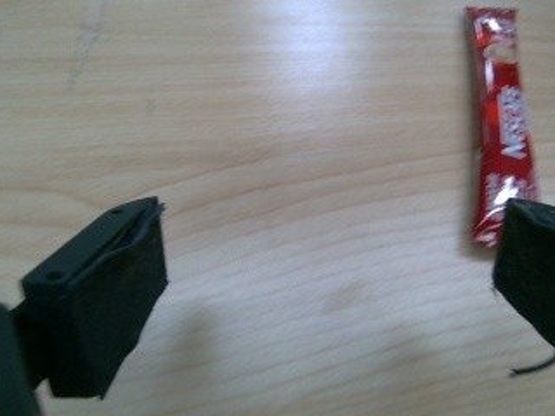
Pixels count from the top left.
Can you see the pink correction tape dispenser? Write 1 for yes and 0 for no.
0
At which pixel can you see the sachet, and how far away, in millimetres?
column 503, row 122, 157 millimeters
